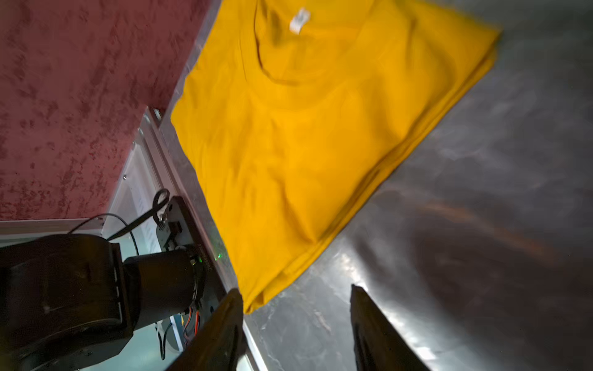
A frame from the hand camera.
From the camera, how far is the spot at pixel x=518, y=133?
Approximately 0.106 m
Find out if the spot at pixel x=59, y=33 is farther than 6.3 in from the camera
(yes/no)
Yes
